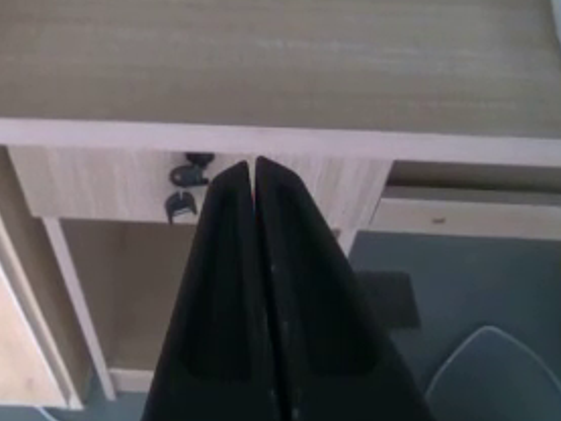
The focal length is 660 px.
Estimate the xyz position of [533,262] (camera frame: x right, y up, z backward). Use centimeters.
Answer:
(45.7, -9.6, -130.8)

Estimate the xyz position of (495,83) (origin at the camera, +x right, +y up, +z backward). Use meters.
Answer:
(0.153, 0.092, -0.515)

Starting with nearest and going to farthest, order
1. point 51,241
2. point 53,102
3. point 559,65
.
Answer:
point 53,102 < point 559,65 < point 51,241

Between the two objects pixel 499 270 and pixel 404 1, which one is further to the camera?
pixel 499 270

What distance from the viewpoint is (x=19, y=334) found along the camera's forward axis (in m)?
0.742

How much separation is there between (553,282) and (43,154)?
104.7 centimetres

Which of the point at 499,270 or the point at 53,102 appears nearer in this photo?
the point at 53,102

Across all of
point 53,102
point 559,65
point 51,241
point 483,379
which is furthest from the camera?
point 483,379

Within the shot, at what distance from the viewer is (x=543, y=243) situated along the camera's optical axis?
1334 millimetres

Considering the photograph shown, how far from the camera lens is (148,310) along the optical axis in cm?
101.8

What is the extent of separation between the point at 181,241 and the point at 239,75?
631mm

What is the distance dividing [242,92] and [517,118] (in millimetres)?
194

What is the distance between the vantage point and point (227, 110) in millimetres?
469

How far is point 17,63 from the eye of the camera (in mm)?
473

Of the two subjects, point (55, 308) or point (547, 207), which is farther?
point (55, 308)

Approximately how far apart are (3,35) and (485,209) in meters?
0.415

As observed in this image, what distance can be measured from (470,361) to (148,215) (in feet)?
2.611

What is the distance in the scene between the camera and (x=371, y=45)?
52.4cm

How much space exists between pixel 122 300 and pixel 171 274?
0.292 feet

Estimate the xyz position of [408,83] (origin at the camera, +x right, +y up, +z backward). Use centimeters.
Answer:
(9.0, 9.1, -50.5)

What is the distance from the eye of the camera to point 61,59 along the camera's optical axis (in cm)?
47.9

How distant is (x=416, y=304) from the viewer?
121.9cm

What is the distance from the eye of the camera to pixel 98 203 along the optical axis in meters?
0.556
